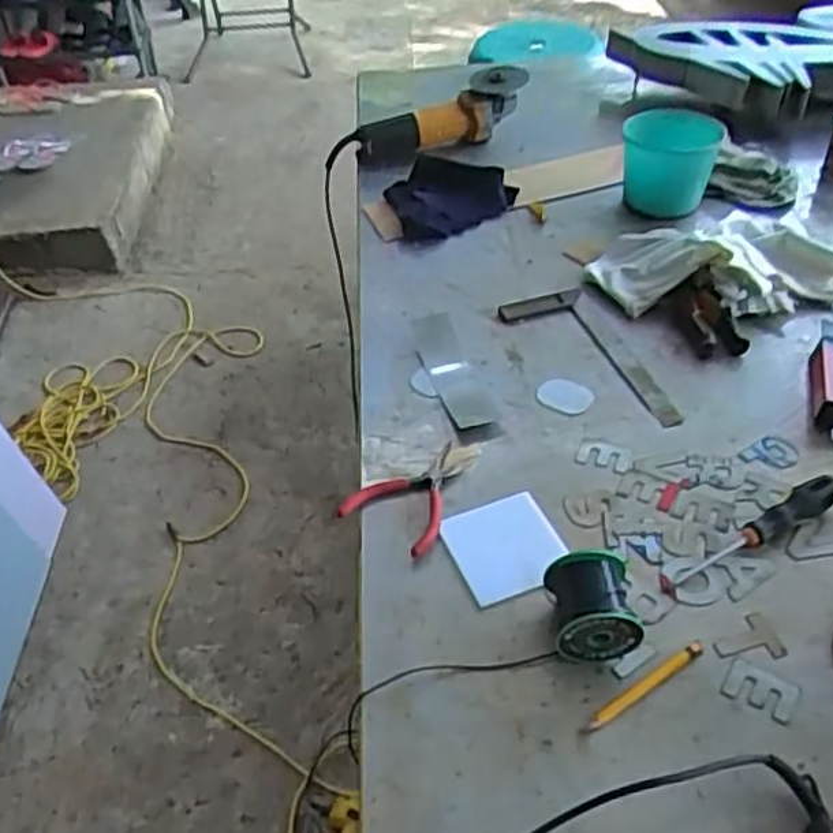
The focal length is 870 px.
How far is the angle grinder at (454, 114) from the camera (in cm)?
141.0
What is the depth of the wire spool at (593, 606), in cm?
74.3
